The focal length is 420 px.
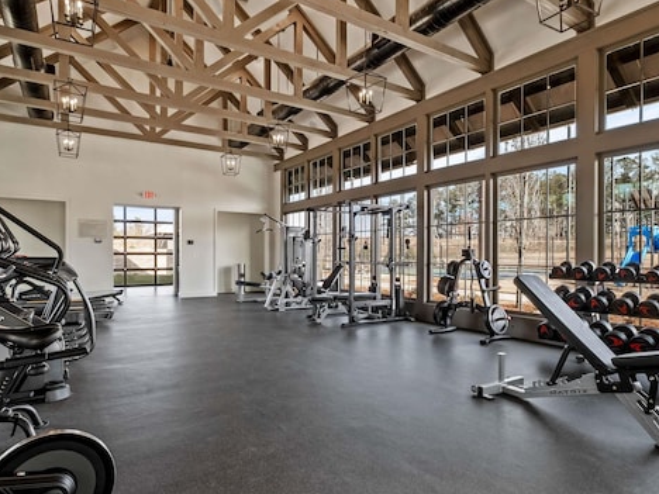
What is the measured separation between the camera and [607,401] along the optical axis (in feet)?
11.1

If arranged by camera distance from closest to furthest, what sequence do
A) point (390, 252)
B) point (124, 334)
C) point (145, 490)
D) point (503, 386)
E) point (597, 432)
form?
point (145, 490), point (597, 432), point (503, 386), point (124, 334), point (390, 252)

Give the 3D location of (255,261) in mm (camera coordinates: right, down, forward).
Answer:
(-2245, 417, 12556)

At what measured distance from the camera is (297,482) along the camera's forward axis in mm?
2179

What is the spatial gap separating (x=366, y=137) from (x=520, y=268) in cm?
435

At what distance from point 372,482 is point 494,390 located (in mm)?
1747

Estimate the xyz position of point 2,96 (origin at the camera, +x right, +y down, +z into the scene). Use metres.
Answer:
(-5.90, -2.72, 7.34)

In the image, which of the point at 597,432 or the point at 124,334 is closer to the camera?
the point at 597,432

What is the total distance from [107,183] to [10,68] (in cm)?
405

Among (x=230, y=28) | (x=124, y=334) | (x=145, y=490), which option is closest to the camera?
(x=145, y=490)

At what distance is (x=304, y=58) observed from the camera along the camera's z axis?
5.82 metres

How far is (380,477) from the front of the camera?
2.23 m

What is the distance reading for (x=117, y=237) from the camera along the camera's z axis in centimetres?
1516

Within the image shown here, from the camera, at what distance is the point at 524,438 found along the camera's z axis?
271 centimetres

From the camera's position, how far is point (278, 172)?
12.2 m

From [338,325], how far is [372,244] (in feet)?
7.33

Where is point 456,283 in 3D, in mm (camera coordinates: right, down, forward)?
(1912, 546, 6307)

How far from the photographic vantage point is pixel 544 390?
325cm

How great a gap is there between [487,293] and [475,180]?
6.16 feet

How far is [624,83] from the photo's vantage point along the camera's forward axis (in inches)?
197

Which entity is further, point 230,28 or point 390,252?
point 390,252

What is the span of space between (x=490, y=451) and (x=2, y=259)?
2.79m

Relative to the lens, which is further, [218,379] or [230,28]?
[230,28]
